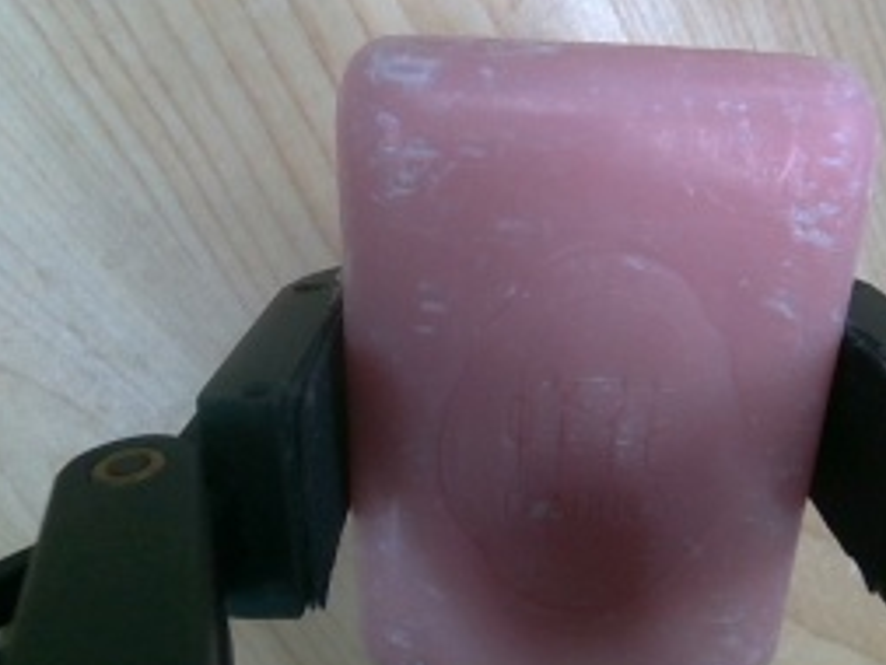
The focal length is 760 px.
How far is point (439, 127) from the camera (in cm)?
6.8
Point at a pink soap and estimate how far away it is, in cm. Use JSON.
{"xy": [607, 194], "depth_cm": 7.0}
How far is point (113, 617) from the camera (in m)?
0.052
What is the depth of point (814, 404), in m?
0.079
